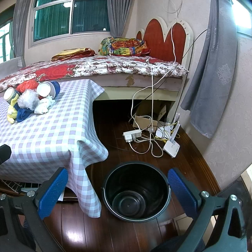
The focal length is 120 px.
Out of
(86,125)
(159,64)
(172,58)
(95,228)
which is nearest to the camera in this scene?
(86,125)

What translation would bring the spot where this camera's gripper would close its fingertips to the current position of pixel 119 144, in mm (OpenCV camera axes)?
(-39, 90, 718)

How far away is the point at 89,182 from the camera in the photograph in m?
0.268

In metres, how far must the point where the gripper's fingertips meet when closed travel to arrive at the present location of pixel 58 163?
0.198

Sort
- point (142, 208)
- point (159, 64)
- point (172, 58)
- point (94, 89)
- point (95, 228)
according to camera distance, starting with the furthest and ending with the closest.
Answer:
point (172, 58) → point (159, 64) → point (94, 89) → point (142, 208) → point (95, 228)

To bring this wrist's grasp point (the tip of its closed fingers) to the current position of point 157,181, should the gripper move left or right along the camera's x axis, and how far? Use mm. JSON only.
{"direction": "right", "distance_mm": 140}

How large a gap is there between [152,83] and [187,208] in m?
0.791

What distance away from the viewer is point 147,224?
1.420 feet

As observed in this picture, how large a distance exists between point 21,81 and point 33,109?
52.6 cm

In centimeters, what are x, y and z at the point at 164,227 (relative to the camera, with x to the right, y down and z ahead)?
(20.7, 50.7, 41.3)

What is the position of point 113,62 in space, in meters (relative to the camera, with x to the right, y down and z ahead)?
(-0.075, -0.416, 0.702)

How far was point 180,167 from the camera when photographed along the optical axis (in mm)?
732

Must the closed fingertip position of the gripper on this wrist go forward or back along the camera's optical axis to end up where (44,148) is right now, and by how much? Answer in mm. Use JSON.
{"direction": "forward", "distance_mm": 94}

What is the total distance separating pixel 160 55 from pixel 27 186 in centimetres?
152.8

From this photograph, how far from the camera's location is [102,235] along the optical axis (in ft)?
1.214

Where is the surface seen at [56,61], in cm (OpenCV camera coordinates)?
(-75.3, -74.2, 102.2)

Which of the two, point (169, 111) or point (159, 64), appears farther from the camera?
point (169, 111)

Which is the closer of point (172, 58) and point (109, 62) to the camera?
point (109, 62)

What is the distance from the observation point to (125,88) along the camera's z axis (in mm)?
786

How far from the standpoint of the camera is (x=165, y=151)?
0.794 m

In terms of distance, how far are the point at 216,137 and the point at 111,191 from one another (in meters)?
0.695

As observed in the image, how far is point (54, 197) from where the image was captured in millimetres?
69

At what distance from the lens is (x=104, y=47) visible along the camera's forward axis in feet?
4.517

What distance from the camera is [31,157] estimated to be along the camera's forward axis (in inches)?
8.40

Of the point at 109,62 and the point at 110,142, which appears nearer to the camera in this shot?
the point at 109,62

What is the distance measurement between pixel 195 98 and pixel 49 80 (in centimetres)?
90.0

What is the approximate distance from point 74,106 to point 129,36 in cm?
222.3
